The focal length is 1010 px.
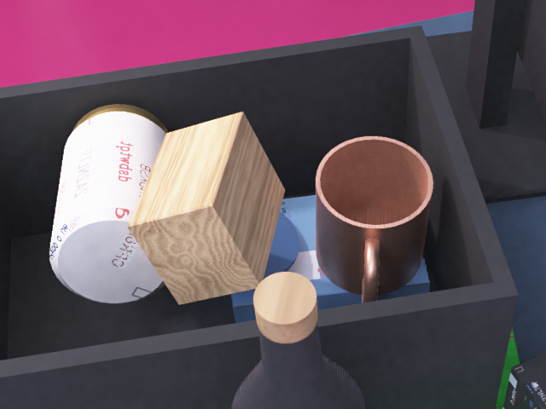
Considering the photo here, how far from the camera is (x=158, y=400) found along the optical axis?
66.2cm

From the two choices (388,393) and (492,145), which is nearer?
(388,393)

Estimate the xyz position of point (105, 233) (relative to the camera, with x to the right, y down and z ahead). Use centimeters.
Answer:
(-11.3, 1.9, 67.9)

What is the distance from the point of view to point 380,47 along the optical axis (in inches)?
30.94

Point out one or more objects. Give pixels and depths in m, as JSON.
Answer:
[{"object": "block", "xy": [209, 210], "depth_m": 0.622}, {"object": "mug", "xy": [372, 198], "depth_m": 0.788}, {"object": "jar", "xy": [105, 205], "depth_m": 0.676}]

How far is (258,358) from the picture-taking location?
2.096ft

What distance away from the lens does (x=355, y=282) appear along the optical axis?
74.4cm

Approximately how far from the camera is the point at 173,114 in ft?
2.66

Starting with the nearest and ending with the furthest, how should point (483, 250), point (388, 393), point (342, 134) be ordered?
point (483, 250)
point (388, 393)
point (342, 134)

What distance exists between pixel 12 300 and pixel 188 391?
0.858 ft

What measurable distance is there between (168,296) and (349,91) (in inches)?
8.96

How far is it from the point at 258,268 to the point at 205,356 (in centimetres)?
7.0

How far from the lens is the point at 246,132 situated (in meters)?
0.69

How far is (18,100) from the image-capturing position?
0.78m

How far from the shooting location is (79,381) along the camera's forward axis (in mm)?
630

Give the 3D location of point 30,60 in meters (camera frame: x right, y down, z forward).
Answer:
(-0.560, -0.334, 2.334)

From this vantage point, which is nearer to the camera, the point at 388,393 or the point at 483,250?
the point at 483,250

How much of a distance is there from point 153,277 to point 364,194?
183 millimetres
